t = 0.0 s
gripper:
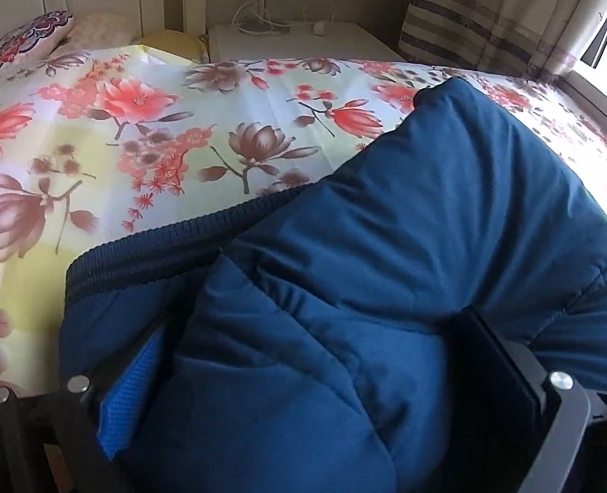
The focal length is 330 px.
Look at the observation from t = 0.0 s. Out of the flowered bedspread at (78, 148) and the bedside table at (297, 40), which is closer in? The flowered bedspread.
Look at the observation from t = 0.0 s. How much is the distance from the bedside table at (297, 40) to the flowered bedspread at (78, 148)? 79.0 centimeters.
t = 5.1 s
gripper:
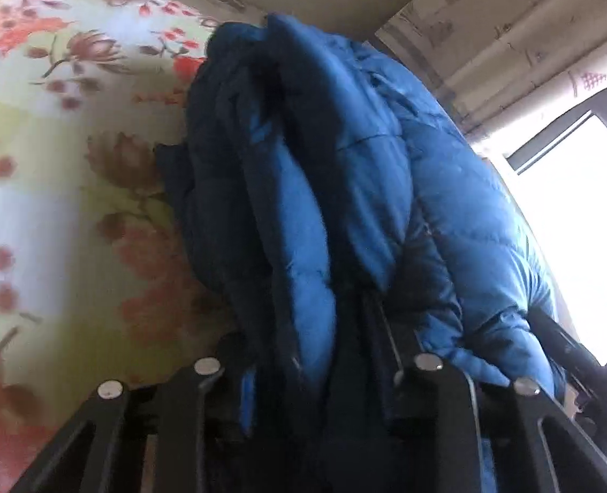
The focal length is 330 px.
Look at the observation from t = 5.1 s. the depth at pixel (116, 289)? 13.5 centimeters.
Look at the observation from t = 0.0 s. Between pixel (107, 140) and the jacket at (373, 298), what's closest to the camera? The jacket at (373, 298).
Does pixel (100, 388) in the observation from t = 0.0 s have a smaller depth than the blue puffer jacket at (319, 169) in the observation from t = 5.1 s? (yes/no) Yes.
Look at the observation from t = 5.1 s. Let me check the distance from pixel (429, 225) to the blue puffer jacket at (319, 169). 4.7 centimeters.
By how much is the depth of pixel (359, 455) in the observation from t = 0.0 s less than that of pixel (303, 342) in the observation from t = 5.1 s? 2.8 centimeters.
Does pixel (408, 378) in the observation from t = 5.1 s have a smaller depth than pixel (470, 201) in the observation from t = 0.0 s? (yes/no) Yes.
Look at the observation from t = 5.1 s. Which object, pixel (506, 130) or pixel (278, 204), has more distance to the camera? Pixel (506, 130).
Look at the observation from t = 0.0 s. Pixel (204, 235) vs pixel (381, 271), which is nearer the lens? Pixel (381, 271).
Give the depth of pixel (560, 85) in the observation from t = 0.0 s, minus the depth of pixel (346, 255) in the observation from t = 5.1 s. 39.9 centimeters.
